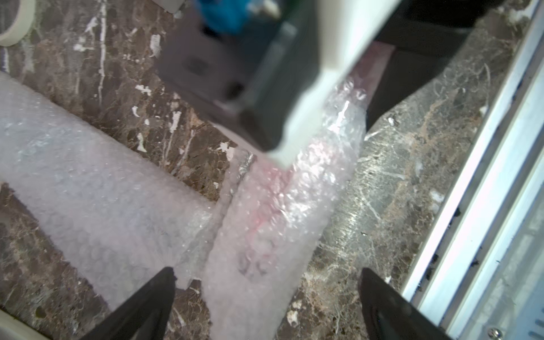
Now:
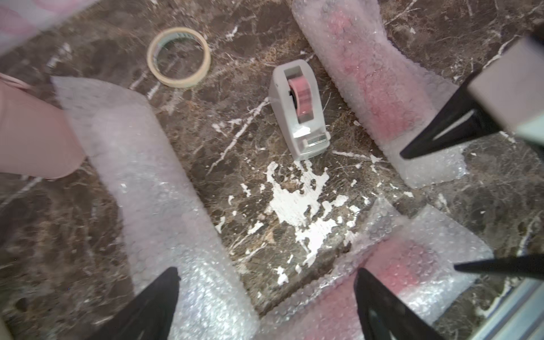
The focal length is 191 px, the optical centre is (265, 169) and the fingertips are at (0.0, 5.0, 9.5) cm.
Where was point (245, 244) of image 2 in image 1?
[174, 145]
